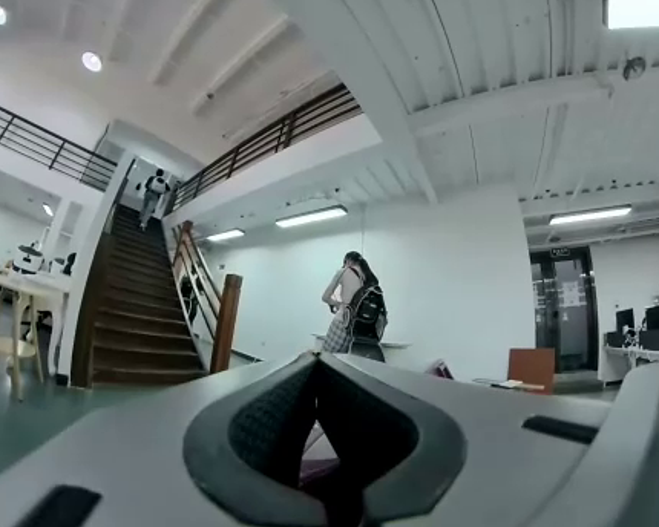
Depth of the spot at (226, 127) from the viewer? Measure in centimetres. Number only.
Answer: 630.0
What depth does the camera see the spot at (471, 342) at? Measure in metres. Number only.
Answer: 2.209
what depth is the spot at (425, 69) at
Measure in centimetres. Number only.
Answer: 127.0
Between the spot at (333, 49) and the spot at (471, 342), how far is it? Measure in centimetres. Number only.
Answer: 277.6
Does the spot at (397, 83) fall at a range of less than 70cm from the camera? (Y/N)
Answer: N
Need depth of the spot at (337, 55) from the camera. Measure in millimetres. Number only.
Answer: 1047
